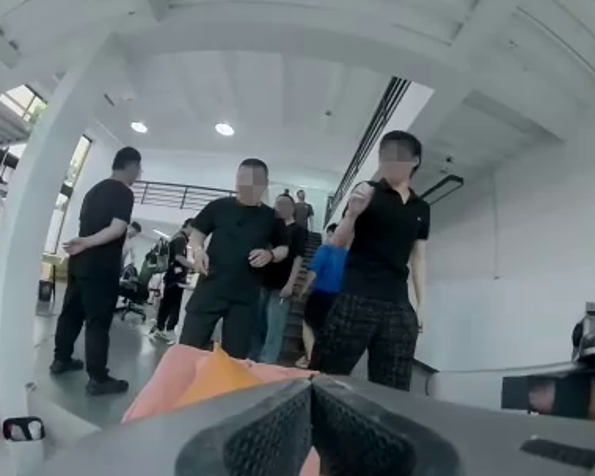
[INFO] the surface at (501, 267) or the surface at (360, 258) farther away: the surface at (501, 267)
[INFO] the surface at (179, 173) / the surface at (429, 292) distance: 6.9 meters
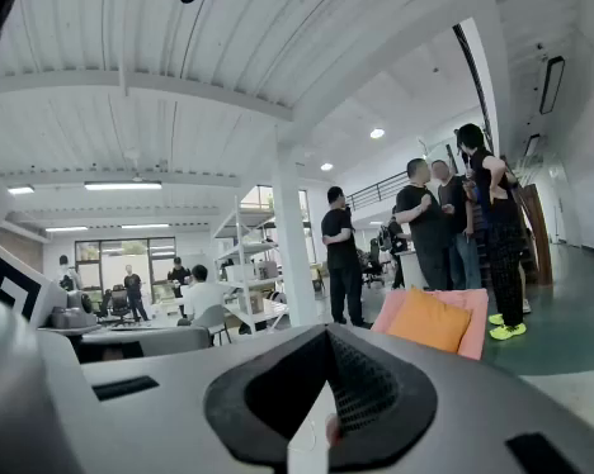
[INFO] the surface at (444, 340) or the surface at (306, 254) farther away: the surface at (306, 254)
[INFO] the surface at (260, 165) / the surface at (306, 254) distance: 1.5 meters
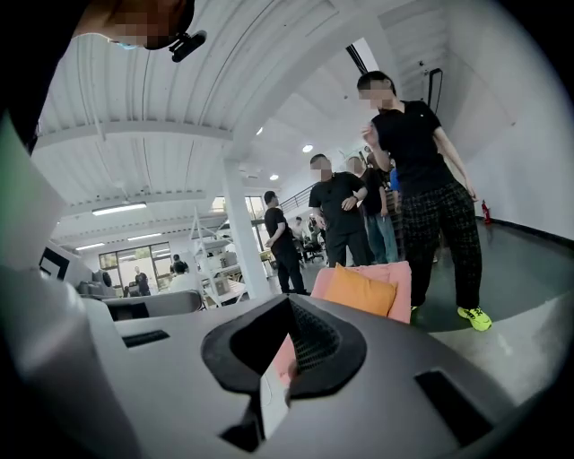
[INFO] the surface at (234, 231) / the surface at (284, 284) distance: 1.1 meters
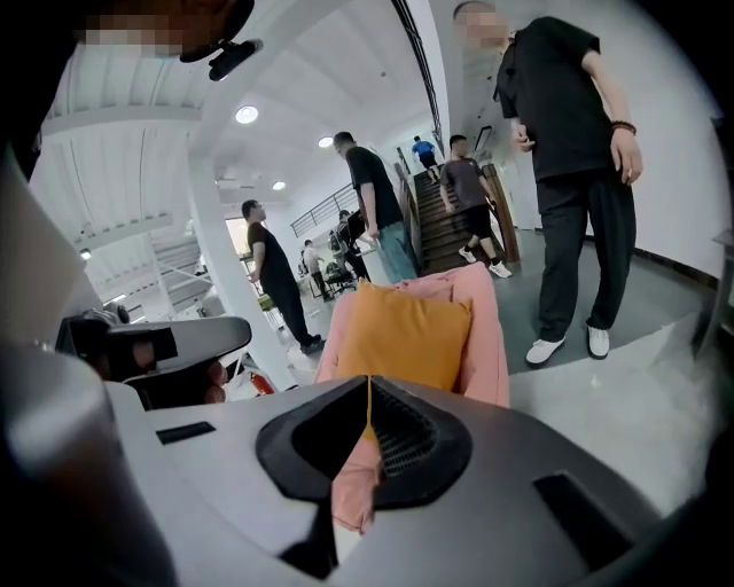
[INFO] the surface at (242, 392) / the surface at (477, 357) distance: 2.2 meters
